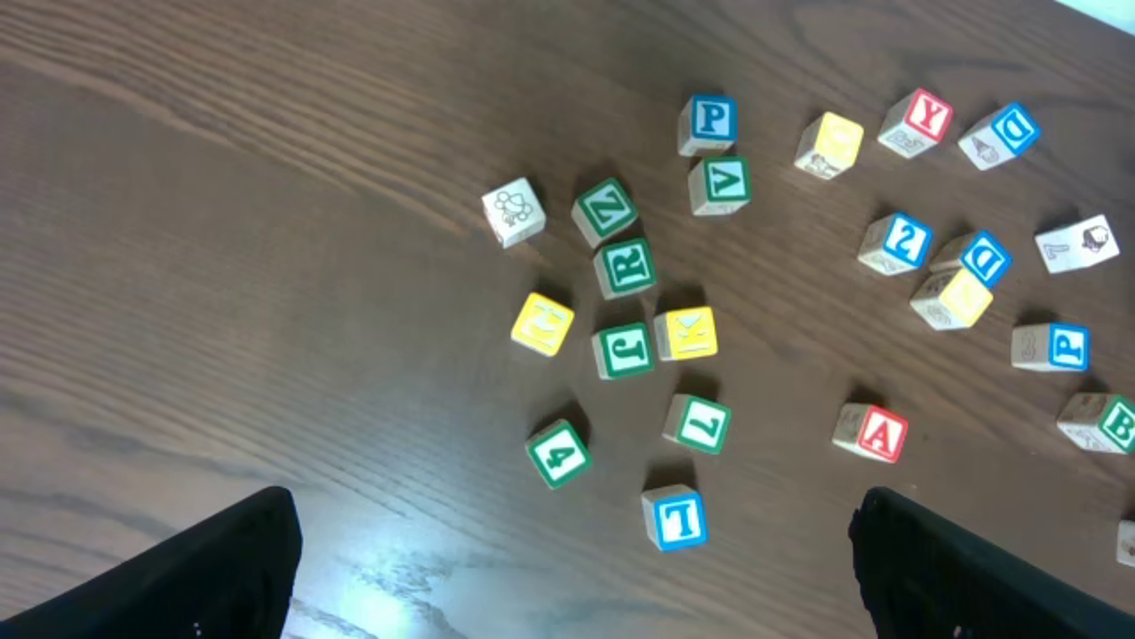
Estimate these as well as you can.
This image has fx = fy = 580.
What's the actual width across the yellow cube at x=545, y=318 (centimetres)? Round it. 3 cm
